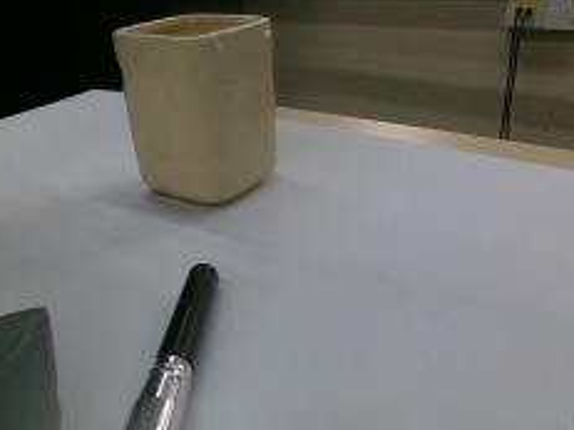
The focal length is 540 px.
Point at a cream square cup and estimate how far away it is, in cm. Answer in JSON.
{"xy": [192, 58], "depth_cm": 30.8}
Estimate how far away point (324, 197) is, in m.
0.37
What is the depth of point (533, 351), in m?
0.23
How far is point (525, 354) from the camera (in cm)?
22.8
